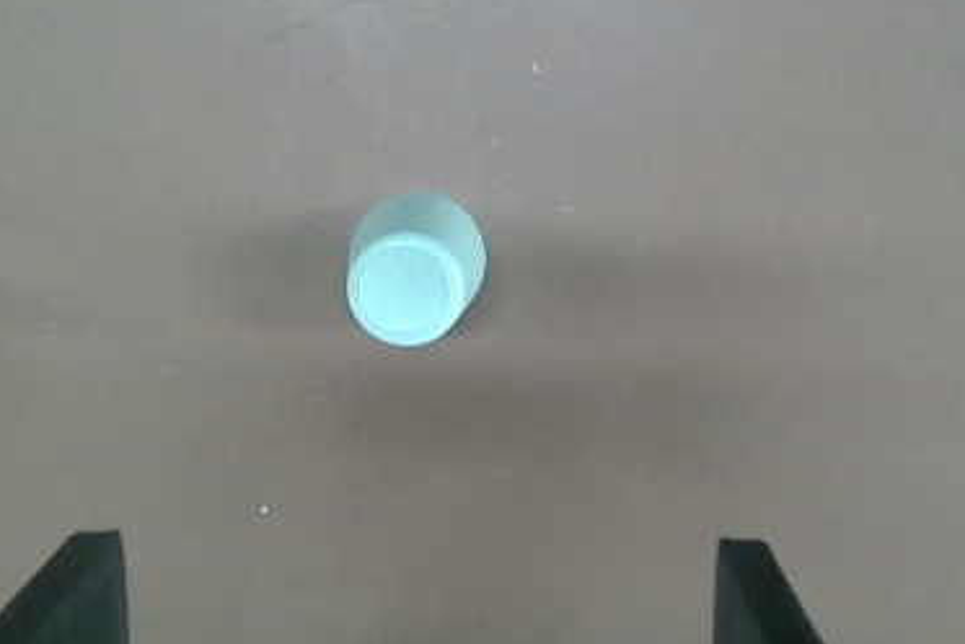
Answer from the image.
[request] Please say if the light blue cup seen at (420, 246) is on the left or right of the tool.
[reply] The answer is left.
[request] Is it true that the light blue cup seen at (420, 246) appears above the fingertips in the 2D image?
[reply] Yes.
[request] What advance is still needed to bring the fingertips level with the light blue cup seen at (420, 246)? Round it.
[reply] Around 31 centimetres to go.
